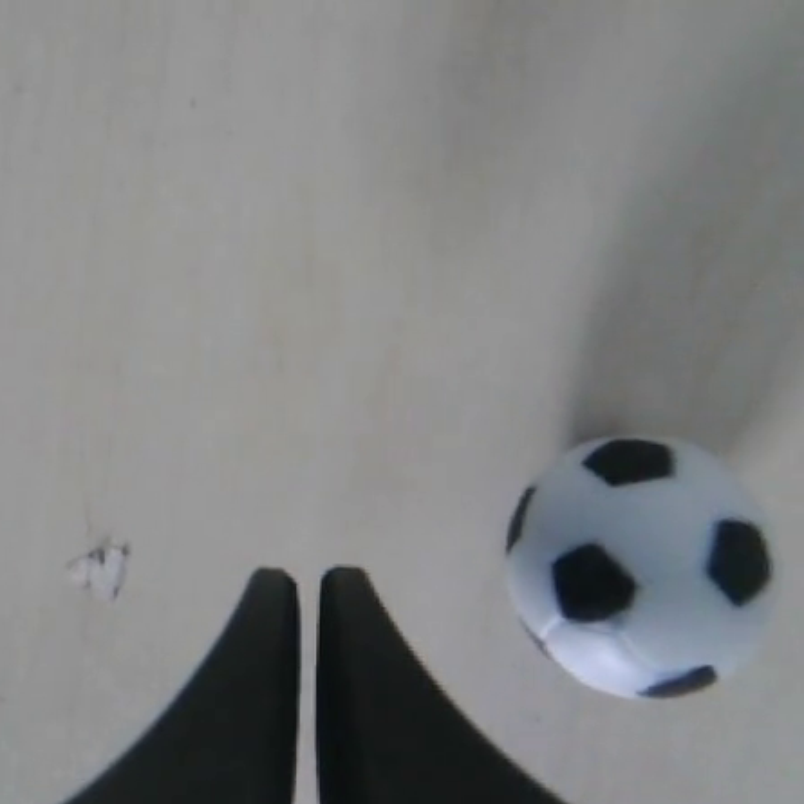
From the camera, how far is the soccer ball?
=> Somewhere near 0.109 m.
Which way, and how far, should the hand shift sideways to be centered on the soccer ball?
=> Approximately 0.040 m to the right.
